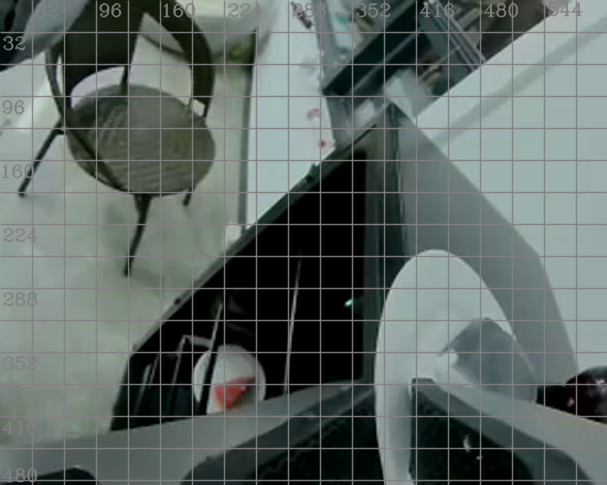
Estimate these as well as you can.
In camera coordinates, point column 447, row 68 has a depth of 100.2 centimetres.
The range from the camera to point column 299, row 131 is 139.7 centimetres.
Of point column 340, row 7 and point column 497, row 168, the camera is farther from point column 340, row 7.
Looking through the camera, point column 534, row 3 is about 80.8 centimetres away.
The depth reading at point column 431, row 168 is 25.6 centimetres.
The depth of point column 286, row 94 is 147.0 centimetres.
